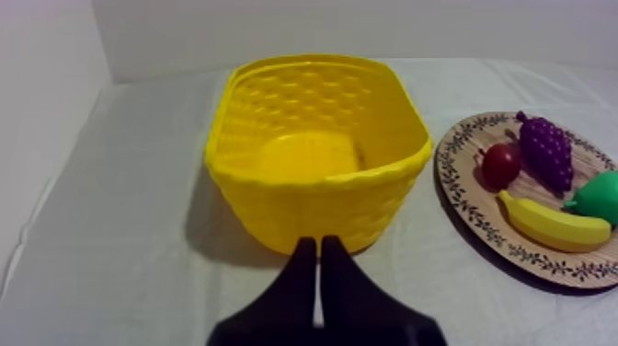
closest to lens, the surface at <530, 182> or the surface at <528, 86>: the surface at <530, 182>
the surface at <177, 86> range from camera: 613 millimeters
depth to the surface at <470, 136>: 463 millimeters
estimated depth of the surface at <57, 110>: 449 millimeters
